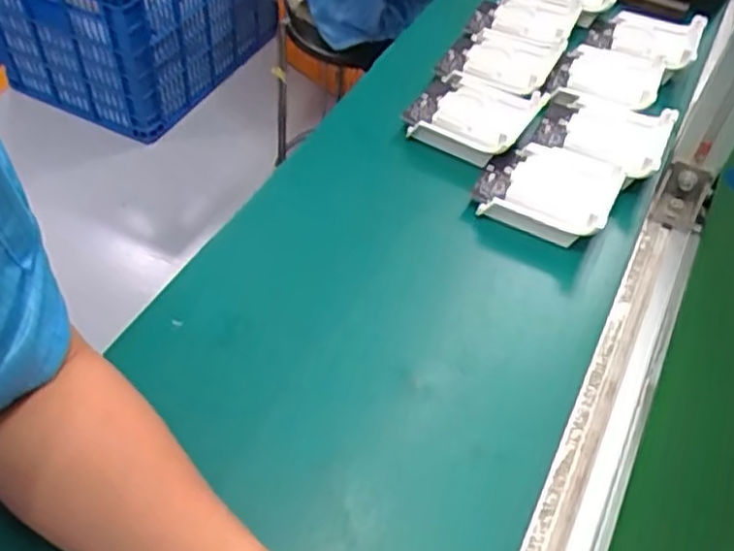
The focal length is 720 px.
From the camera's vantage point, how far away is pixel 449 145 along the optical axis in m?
0.66

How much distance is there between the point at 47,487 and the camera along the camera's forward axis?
0.38 meters

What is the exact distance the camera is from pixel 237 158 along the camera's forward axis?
1693 mm

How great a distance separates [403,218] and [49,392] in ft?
1.10

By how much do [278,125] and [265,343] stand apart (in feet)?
3.79

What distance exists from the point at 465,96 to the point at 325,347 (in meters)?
0.31

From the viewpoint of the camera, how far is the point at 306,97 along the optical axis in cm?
207.1

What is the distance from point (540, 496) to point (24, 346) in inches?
12.48

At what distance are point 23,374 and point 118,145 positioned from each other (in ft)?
5.21

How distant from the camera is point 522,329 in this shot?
1.735 ft

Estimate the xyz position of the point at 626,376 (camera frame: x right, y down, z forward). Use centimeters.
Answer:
(18.6, 7.2, 51.3)

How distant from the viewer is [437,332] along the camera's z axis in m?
0.52

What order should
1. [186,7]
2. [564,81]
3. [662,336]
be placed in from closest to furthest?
1. [662,336]
2. [564,81]
3. [186,7]

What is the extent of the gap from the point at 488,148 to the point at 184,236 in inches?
51.20

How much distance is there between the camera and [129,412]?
0.40m

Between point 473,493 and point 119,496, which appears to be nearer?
point 119,496

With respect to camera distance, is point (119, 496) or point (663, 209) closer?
point (119, 496)

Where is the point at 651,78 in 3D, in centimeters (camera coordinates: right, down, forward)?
(28.5, -19.8, 72.1)

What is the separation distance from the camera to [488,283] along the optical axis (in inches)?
22.17

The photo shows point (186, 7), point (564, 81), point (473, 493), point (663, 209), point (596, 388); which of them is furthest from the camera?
point (186, 7)

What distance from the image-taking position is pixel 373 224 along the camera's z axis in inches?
25.24

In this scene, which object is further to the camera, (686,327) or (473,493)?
(686,327)

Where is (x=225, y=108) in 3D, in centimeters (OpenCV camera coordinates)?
(-32.8, -38.7, 166.1)
